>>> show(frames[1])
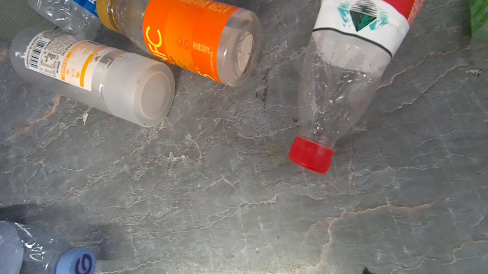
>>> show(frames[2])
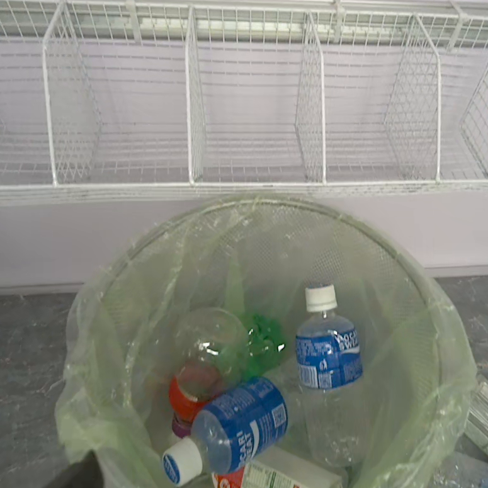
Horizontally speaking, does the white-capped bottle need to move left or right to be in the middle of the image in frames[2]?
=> left
